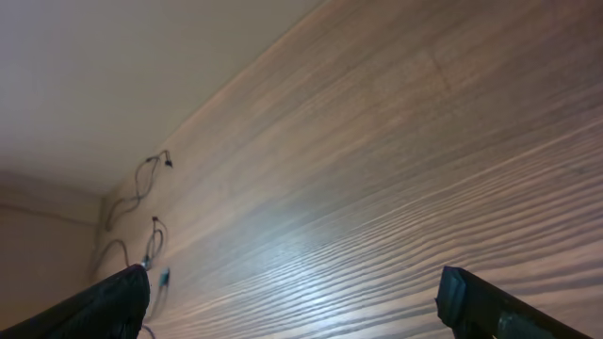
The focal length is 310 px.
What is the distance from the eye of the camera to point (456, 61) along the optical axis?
42.8 centimetres

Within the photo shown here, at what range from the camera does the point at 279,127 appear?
2.021ft

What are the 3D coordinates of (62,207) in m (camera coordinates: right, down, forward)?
(-0.759, 0.125, 0.973)

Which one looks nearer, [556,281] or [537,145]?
[556,281]

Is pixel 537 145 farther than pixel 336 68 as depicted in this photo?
No

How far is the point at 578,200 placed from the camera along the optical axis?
11.82 inches

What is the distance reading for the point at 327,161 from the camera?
511 mm

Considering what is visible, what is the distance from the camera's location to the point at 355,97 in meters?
0.520

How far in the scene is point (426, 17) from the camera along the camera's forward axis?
48.5 cm

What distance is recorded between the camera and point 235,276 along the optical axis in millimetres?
554

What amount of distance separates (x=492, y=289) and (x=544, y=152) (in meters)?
0.340

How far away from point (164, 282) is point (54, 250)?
48.2cm

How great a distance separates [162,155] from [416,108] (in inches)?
28.90

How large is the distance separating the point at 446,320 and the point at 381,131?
0.397m

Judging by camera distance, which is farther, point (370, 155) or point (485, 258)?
point (370, 155)

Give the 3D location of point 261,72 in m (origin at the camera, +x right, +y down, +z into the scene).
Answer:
(-0.088, -0.226, 0.720)

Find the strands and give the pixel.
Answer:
[141, 179]

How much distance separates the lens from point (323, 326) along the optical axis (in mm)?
418
